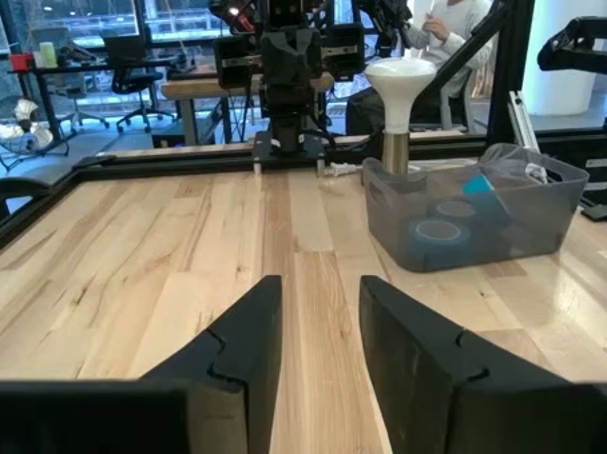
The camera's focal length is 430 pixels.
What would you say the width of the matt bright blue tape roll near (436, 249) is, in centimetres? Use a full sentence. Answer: In reality, the matt bright blue tape roll near (436, 249) is 6.2 centimetres wide.
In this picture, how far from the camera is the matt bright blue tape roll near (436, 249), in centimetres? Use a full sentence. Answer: The camera sees the matt bright blue tape roll near (436, 249) at a depth of 41.6 centimetres.
